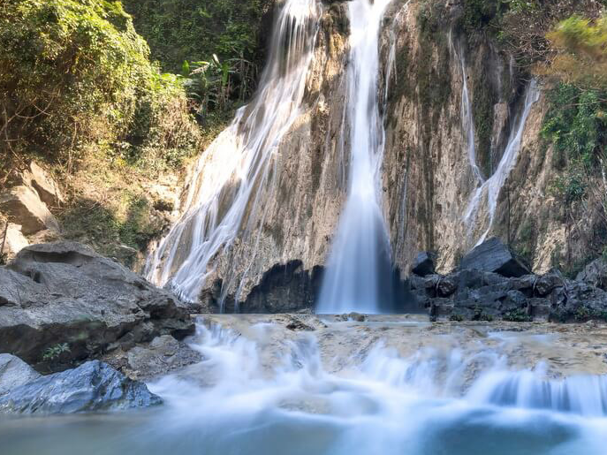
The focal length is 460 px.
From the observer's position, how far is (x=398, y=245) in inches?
577

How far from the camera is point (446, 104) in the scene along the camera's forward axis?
49.2ft

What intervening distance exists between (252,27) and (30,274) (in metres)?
16.1

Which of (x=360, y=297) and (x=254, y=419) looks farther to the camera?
(x=360, y=297)

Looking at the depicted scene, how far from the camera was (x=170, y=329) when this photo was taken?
8214 millimetres

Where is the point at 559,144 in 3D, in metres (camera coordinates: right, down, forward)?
(6.58, -2.13, 10.68)

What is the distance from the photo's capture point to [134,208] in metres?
15.9

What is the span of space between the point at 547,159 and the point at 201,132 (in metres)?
12.6

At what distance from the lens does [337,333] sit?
797cm

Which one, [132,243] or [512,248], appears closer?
[512,248]

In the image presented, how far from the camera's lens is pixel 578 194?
9.98 meters

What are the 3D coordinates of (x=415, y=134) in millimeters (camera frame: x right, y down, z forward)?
(3944, -3187, 15407)

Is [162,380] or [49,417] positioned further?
[162,380]

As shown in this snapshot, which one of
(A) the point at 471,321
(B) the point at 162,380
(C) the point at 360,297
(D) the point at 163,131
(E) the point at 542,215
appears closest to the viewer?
(B) the point at 162,380

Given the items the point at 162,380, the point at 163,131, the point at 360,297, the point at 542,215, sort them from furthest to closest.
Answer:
1. the point at 163,131
2. the point at 360,297
3. the point at 542,215
4. the point at 162,380

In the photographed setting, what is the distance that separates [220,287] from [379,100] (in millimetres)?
8380

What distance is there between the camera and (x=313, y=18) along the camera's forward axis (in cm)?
1871

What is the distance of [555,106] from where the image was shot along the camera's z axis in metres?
11.0

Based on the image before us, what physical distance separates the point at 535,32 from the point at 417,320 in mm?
7025

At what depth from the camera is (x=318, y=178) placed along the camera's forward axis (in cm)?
1606

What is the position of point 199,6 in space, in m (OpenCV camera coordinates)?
(-4.17, -9.63, 21.58)

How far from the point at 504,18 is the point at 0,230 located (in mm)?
12504

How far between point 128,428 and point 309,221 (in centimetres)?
1097
